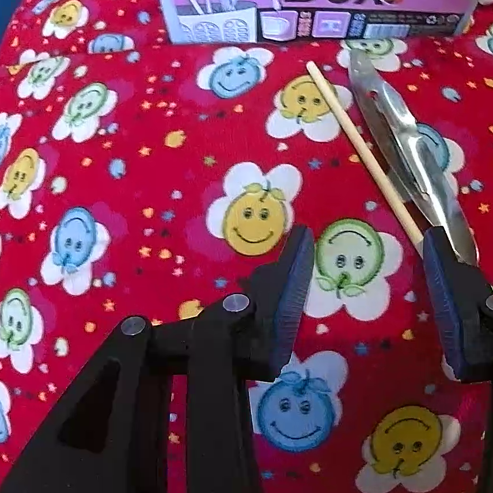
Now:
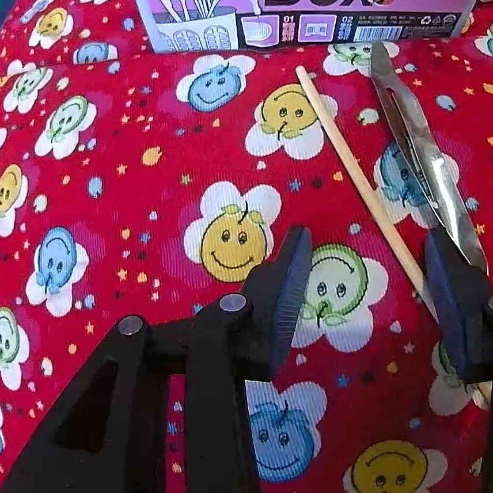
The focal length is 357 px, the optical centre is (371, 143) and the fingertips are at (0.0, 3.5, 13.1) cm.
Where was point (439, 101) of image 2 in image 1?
[445, 92]
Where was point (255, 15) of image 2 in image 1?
[274, 10]
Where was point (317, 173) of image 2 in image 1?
[335, 154]
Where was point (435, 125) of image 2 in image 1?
[441, 115]
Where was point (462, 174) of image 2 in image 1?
[467, 159]
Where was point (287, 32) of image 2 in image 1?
[303, 27]
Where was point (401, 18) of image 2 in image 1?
[409, 17]
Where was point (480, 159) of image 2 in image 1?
[483, 146]
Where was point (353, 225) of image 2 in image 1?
[369, 202]
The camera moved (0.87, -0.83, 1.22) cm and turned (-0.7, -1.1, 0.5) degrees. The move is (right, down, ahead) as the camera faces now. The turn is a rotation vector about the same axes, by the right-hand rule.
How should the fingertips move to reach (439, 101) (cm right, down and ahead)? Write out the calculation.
Same point in image 1: (445, 92)
Lens distortion: small
Without the rotation = (445, 92) rotated by (0.7, 1.1, -0.5) degrees = (452, 87)
Disparity in y = 87 - 101 = -14 px
Pixels from centre = 87 - 143 = -56 px
Depth = (focal length * move down - pixels from centre * move ahead) / disparity = (357 * (-0.83) - (-56) * 1.22) / (-14) = (-296.31 - (-68.32)) / (-14) = -227.99 / (-14) = 16.3 cm
Right of the camera = (x - centre x) * depth / focal length = (439 - 371) * 16.3 / 357 = 3.1 cm
Down from the camera = (y - centre y) * depth / focal length = (101 - 143) * 16.3 / 357 = -1.9 cm
Offset = (right, down, depth) - fingertips = (3.1, -1.9, 16.3) - (0.0, 3.5, 13.1) = (3.1, -5.4, 3.2) cm
Would the fingertips close on that exact spot? no
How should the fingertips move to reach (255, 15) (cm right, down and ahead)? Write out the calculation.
Same point in image 1: (274, 10)
Lens distortion: too large to triangulate
Estimated depth ~ 15.6 cm
Right of the camera ~ -5.5 cm
Down from the camera ~ -6.1 cm
Offset = (right, down, depth) - fingertips = (-5.5, -6.1, 15.6) - (0.0, 3.5, 13.1) = (-5.5, -9.6, 2.5) cm
Would the fingertips close on that exact spot? no
